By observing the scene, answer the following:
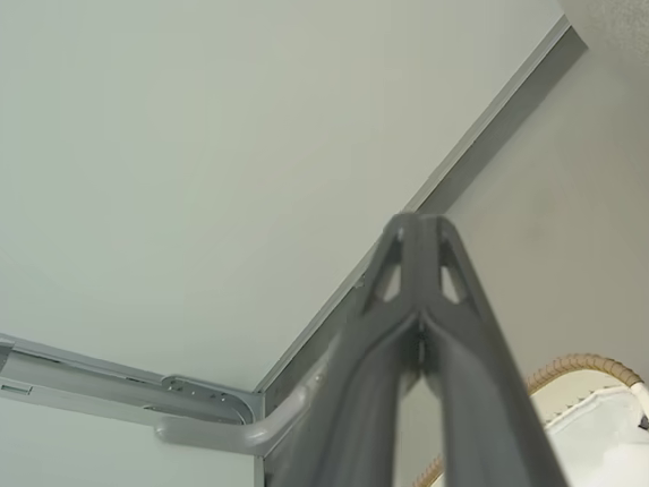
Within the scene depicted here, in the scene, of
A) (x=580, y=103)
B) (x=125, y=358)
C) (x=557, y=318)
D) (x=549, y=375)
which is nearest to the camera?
(x=549, y=375)

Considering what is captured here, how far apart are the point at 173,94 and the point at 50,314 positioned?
414 mm

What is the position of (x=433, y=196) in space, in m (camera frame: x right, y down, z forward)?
(0.180, -0.077, 0.904)

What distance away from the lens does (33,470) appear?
2.524 ft

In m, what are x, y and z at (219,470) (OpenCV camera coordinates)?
(-0.155, 0.341, 0.905)

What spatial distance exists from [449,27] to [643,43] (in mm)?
425

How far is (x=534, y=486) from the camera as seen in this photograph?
5.7cm

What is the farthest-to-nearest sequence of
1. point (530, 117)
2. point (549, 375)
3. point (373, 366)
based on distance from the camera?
1. point (530, 117)
2. point (549, 375)
3. point (373, 366)

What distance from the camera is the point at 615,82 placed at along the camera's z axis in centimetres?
64.7

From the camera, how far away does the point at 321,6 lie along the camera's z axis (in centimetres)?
63.7

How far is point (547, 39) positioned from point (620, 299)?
35.6 cm

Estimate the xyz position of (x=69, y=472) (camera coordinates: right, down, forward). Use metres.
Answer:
(-0.325, 0.294, 0.790)

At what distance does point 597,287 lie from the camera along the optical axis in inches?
22.73

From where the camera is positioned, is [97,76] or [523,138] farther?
[523,138]

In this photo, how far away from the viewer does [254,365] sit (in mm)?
1022

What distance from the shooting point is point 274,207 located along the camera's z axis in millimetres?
813

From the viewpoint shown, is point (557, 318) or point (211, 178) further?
point (211, 178)

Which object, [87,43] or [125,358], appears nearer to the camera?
[87,43]

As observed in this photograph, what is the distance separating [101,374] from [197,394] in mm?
158

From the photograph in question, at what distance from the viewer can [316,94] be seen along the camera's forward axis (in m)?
0.707

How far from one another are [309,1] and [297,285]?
45.0 centimetres

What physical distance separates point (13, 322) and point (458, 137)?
0.710m

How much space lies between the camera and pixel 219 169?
765 mm
